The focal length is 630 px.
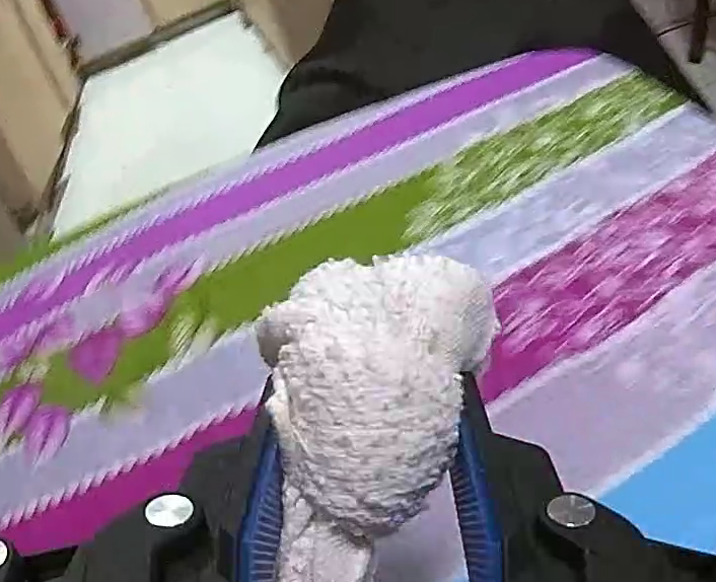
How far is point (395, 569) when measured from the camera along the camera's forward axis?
0.647ft

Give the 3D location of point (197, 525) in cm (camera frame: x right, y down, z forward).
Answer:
(-2.1, 3.1, 7.6)

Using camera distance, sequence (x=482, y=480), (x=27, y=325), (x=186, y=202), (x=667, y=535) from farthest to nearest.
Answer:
(x=186, y=202), (x=27, y=325), (x=667, y=535), (x=482, y=480)

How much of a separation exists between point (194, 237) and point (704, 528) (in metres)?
0.32

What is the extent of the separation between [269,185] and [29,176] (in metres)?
1.48

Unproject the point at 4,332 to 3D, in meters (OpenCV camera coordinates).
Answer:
(-0.234, 0.032, 0.367)

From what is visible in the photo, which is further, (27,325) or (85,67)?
(85,67)

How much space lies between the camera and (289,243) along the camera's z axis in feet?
1.14

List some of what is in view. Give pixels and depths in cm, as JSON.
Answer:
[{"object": "striped tablecloth", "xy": [627, 232], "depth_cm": 28.0}, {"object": "crumpled white tissue wad", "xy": [373, 384], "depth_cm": 9.4}]

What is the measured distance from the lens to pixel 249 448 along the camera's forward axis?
0.10m

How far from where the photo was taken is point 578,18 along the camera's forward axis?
40.80 inches

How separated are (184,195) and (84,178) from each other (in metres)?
1.64

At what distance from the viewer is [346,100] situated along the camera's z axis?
1169 mm

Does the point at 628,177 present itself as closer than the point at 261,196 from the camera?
Yes

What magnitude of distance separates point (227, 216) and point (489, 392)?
0.715ft

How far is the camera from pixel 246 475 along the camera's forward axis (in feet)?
0.29

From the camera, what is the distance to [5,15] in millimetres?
1669

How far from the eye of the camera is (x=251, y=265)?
343 mm
